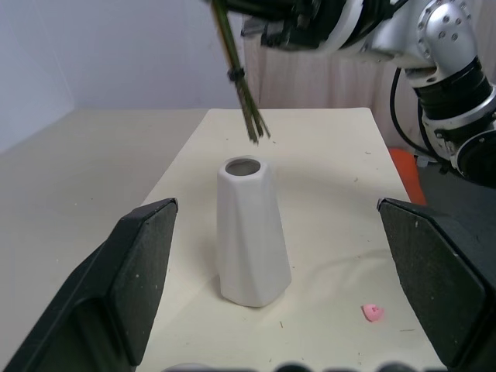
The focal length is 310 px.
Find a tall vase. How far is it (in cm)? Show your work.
Pixel: (252, 255)
Opposite edges: (217, 236), (281, 227)
Apparent size = √((281 − 217)² + (236 − 227)²) = 65 px
True size ≈ 6.1 cm
Distance from the camera = focal length × true size / apparent size = 310 × 6.1 / 65 = 29.1 cm
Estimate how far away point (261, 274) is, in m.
0.289
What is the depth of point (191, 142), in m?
0.620
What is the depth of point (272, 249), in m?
0.289
